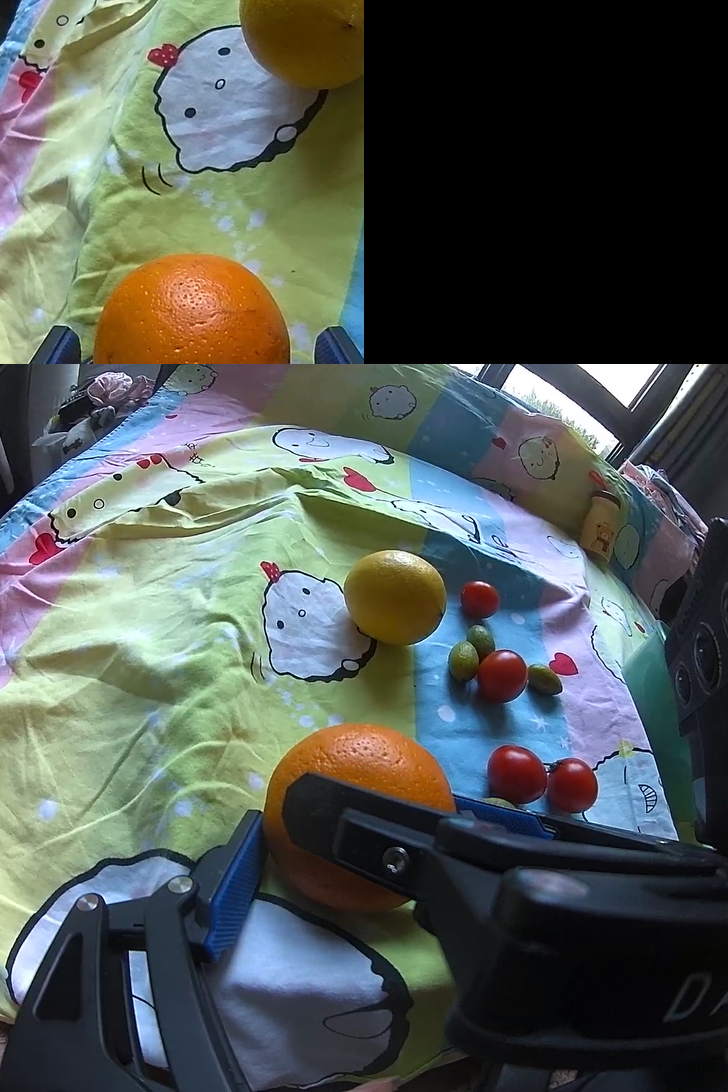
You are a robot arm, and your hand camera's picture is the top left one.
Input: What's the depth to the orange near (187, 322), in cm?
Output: Measured from the camera, the orange near (187, 322) is 9.7 cm away.
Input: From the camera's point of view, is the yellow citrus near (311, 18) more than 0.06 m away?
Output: Yes.
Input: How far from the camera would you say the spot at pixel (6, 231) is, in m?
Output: The spot at pixel (6, 231) appears at a camera distance of 0.258 m.
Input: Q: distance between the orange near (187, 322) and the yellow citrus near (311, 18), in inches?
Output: The orange near (187, 322) and the yellow citrus near (311, 18) sit about 3.7 in from each other.
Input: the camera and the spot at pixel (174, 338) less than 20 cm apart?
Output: Yes.
